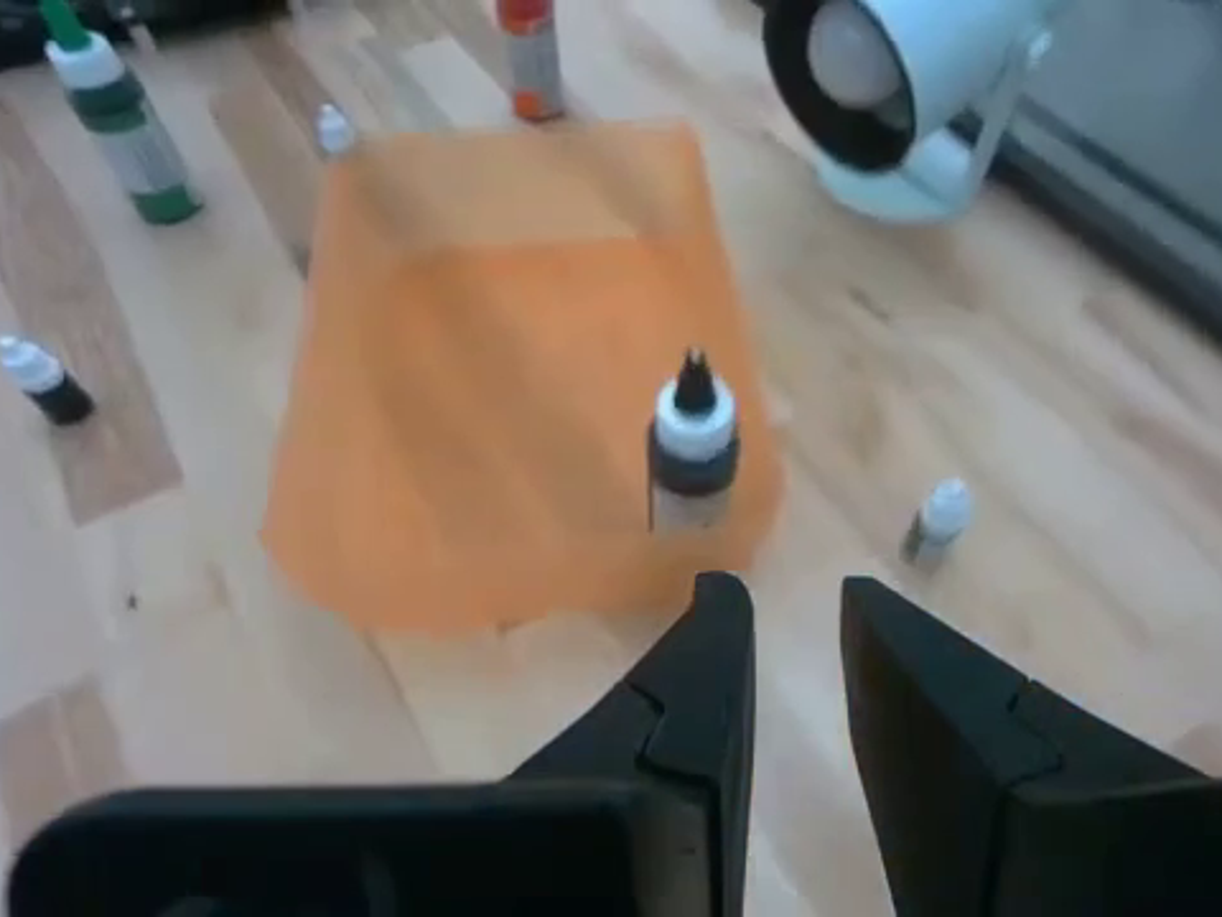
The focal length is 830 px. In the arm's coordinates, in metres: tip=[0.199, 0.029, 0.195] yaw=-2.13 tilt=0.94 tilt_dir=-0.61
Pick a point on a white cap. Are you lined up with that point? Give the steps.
White cap: at (34, 368)
Where the gripper would land if lowered vertically: (710, 863)
Error right in the image ≈ -0.307 m
Error up in the image ≈ 0.194 m
Image right, in the arm's axes = (cos(yaw), sin(yaw)) = (cos(-2.13), sin(-2.13)) = (-0.531, -0.848)
Image up, in the arm's axes = (-sin(yaw), cos(yaw)) = (0.848, -0.531)
Move = error right × image right + error up × image up = -0.307 × (-0.531, -0.848) + 0.194 × (0.848, -0.531) = (0.328, 0.157) m
Goal = tip + move = (0.199, 0.029) + (0.328, 0.157) = (0.527, 0.186) m
Length of the move = √(0.328² + 0.157²) = 0.364 m
Lined up (within 0.02 m)? 0.364 ≥ 0.02, so no
